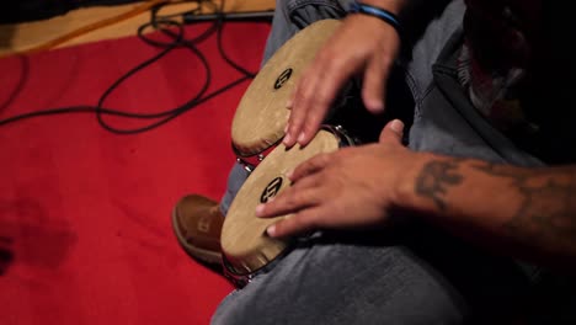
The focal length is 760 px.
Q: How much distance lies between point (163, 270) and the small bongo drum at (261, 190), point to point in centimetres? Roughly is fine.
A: Approx. 35 centimeters.
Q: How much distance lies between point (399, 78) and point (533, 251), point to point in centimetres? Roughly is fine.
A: Approx. 30 centimeters.
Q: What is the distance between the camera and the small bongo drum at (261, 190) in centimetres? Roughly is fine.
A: Approx. 81 centimeters.
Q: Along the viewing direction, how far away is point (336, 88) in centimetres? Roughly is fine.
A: Approx. 78 centimeters.
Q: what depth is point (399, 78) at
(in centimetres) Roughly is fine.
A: Approx. 85 centimeters.
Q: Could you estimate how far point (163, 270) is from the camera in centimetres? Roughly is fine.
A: Approx. 110 centimeters.
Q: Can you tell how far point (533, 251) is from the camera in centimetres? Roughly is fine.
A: Approx. 61 centimeters.
